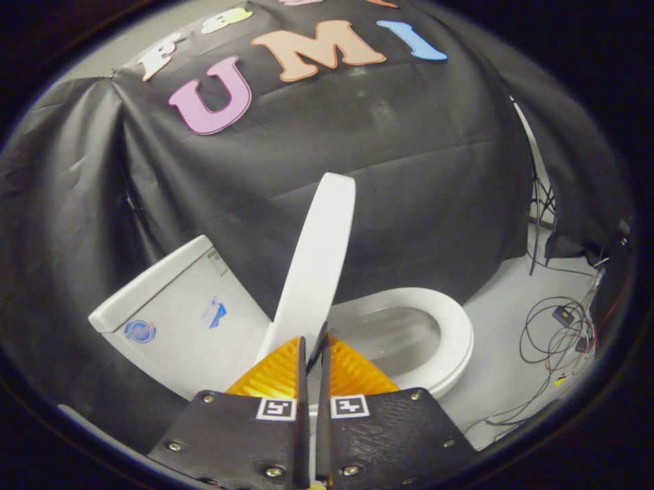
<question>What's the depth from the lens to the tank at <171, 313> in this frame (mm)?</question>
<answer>Somewhere near 285 mm.</answer>
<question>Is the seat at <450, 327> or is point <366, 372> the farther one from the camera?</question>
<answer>The seat at <450, 327> is the more distant one.</answer>
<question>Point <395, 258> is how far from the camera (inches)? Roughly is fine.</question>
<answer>Depth: 29 in.</answer>
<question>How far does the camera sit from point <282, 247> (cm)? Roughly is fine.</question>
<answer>About 76 cm.</answer>
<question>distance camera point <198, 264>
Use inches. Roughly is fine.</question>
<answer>It's roughly 16 in from the lens.</answer>
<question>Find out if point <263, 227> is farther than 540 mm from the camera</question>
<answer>yes</answer>
